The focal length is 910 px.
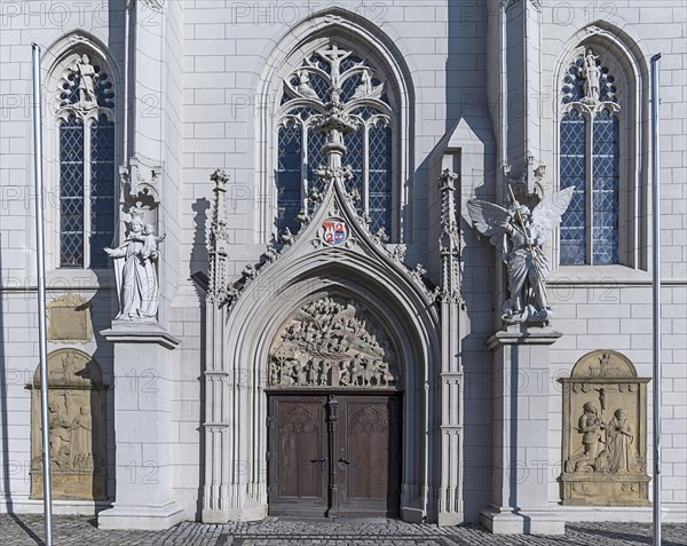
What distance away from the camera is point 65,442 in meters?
14.9

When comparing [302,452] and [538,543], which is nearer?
[538,543]

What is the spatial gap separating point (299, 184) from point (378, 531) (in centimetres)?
601

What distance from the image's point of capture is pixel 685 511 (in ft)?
47.9

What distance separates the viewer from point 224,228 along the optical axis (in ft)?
49.0

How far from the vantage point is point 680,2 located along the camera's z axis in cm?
1530

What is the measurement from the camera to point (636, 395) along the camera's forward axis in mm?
14602

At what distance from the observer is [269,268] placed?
1488cm

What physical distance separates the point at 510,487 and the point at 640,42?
25.1ft

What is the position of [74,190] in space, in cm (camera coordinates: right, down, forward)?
(-466, -143, 1586)

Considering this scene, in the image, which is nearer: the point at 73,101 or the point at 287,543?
the point at 287,543

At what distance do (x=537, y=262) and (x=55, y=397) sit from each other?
26.3 feet

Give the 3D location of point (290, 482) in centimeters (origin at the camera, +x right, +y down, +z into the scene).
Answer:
(-88, 348, 1520)

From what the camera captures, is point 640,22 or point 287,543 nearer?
point 287,543

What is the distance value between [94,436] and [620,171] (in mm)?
9802

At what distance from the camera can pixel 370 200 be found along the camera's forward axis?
16.0 meters

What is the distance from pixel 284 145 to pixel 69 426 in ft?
19.6

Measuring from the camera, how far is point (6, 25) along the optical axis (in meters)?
15.7

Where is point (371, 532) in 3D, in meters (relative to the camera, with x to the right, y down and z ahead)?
(0.42, 3.89, 13.68)

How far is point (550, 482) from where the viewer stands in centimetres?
1465

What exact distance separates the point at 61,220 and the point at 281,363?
4573 mm
